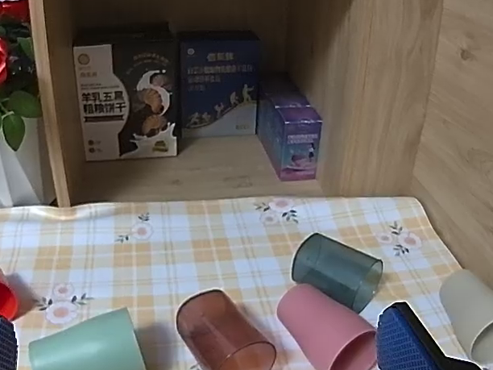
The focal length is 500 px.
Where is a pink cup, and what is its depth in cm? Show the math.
Location: (336, 340)
Opposite edges: (305, 354), (350, 309)
Size in the image = sqrt((350 - 305)**2 + (354 - 309)**2) = 64 px
True size ~ 6.2 cm
Depth = focal length * true size / size in the image = 500 * 6.2 / 64 = 48.4 cm
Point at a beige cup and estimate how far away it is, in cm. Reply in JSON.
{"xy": [488, 326], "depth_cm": 47.3}
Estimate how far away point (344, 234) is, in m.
0.682
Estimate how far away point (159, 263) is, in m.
0.636
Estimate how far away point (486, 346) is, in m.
0.469
